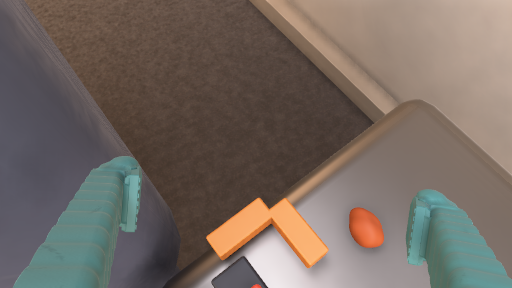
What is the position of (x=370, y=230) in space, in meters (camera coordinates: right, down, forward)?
(0.135, 0.102, 0.484)

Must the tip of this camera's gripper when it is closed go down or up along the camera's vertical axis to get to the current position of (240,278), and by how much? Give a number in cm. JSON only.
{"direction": "down", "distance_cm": 11.3}

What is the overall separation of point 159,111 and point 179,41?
399 mm

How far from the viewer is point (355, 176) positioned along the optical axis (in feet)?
1.80

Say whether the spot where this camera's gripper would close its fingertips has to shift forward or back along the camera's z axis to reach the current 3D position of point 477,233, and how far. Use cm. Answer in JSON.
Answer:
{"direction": "back", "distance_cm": 8.5}

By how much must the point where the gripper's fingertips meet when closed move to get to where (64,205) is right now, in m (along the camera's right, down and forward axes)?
(-0.163, 0.005, 0.023)

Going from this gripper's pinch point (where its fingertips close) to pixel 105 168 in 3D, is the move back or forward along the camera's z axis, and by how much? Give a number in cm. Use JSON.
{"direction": "back", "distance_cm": 2.7}

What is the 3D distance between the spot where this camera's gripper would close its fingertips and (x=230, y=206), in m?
1.39

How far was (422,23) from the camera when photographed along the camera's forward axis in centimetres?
133.9

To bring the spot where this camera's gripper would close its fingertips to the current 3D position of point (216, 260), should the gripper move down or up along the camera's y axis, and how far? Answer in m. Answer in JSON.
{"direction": "down", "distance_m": 0.102}

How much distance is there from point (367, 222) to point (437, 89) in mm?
1141

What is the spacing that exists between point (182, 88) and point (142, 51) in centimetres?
30.5

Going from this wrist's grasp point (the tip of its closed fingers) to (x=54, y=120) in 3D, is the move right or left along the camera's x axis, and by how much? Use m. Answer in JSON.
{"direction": "left", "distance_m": 0.158}

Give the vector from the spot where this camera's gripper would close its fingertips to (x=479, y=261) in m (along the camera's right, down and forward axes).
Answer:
(0.078, 0.004, -0.133)

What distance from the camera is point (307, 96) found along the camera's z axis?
187.7 cm

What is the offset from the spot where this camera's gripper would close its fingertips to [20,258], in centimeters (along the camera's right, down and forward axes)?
(-19.3, 4.4, 1.5)

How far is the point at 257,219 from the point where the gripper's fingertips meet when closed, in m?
0.19

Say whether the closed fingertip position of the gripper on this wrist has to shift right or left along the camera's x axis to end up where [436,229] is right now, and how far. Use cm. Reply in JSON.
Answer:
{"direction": "right", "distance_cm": 8.6}

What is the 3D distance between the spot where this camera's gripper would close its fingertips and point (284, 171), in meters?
1.43

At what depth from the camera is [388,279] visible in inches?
19.47
